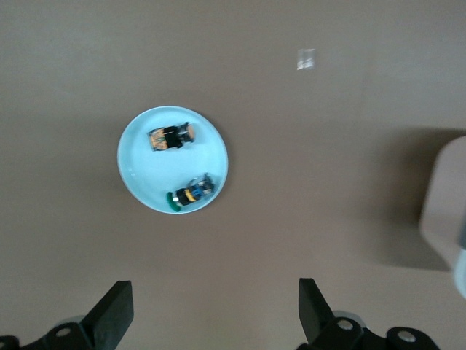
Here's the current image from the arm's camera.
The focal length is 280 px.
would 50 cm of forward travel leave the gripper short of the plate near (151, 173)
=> No
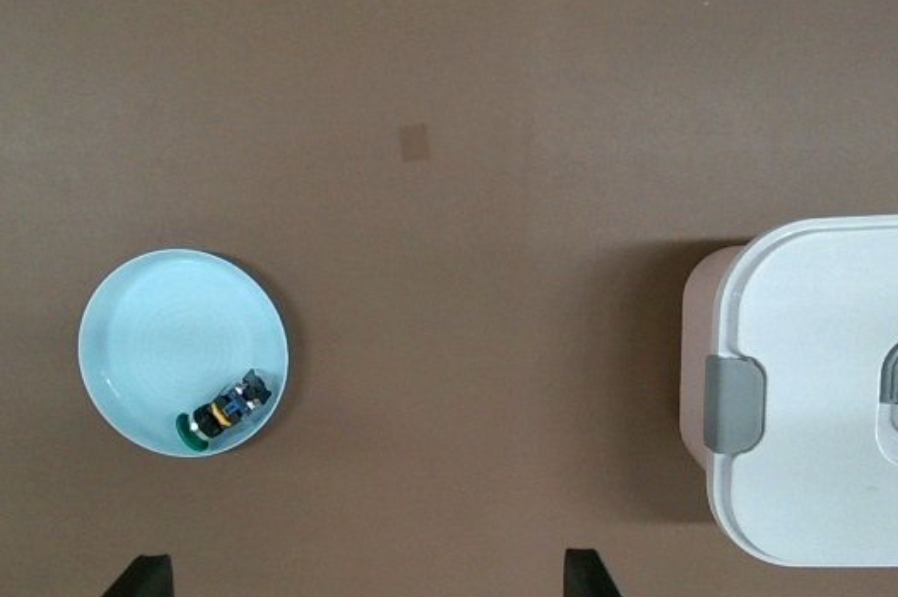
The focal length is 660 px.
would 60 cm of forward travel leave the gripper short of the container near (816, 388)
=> No
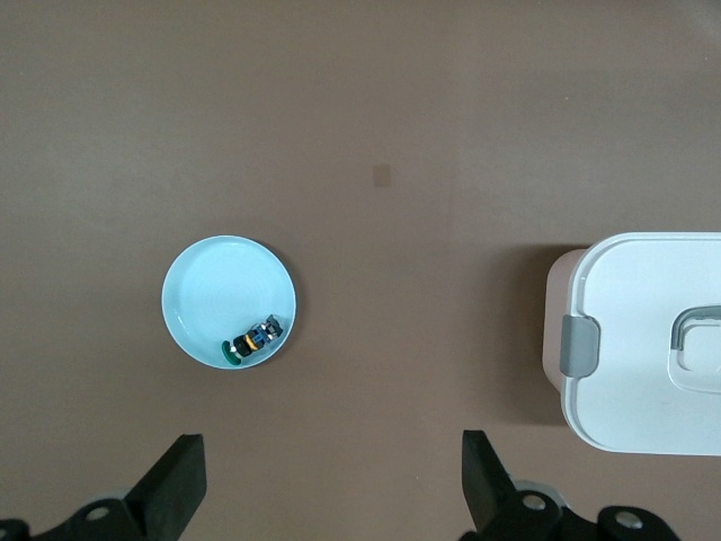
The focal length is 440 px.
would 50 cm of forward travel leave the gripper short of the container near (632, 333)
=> No
